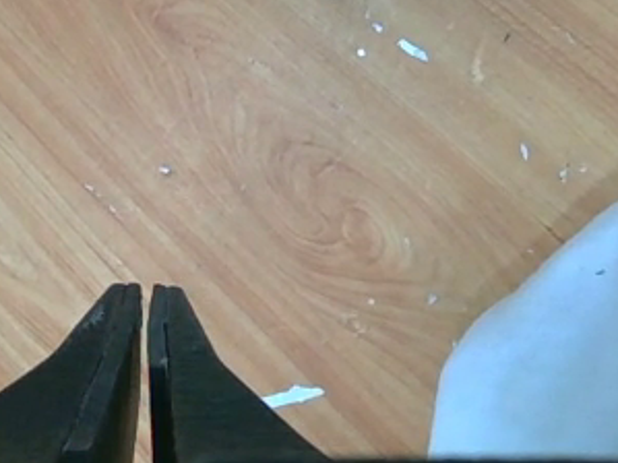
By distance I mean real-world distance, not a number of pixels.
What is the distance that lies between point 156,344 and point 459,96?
5.68 inches

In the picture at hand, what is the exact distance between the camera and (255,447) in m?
0.081

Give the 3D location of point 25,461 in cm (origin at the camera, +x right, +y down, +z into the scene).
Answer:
(-2.4, 2.0, 7.5)

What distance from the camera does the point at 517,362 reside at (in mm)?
213

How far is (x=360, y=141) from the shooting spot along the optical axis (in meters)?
0.244

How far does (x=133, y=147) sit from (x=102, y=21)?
0.128ft

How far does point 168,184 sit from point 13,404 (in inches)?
6.84

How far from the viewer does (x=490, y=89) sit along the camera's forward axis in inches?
9.16

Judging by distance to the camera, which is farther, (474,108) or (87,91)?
(87,91)

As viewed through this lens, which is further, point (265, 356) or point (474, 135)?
point (265, 356)

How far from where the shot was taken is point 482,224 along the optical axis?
238 millimetres

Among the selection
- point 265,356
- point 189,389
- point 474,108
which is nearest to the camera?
point 189,389

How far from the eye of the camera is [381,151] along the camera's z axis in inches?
9.54

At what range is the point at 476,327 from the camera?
22.6 cm

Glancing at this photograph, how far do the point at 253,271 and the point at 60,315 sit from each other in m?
0.068

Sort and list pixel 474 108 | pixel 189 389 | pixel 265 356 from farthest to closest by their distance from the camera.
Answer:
pixel 265 356, pixel 474 108, pixel 189 389

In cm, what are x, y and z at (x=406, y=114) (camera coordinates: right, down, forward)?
(2.5, -3.1, 23.9)

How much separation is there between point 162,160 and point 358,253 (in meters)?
0.063

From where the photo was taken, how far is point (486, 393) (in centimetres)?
21.6

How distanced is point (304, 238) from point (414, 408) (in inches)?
2.15

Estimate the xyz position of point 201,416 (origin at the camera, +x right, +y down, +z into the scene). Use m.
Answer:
(-0.011, 0.018, 0.088)

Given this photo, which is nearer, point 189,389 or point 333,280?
point 189,389

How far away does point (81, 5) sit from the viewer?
0.259m
